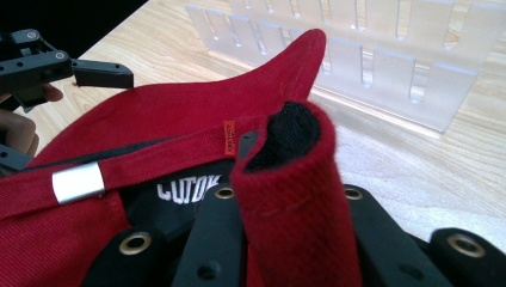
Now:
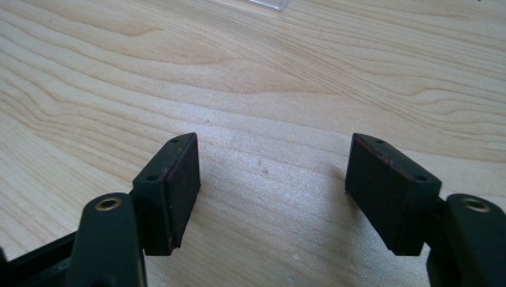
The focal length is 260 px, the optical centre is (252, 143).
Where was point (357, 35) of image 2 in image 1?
out of view
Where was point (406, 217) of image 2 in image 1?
on the gripper
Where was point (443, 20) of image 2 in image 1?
out of view
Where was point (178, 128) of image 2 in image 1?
hidden
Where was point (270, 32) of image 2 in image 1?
[434, 153]
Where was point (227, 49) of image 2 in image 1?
[400, 166]
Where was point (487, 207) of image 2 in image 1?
on the gripper
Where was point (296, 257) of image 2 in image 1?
out of view
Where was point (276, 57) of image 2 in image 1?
[441, 177]
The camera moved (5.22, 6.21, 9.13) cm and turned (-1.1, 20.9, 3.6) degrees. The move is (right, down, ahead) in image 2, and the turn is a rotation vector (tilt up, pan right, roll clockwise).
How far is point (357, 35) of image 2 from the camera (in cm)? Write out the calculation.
Same point in image 1: out of view, so can't triangulate
Depth by eye ≈ 15.2 cm
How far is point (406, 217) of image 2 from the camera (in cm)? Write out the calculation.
Same point in image 1: it moves with the camera, so can't triangulate
Depth by eye ≈ 6.5 cm
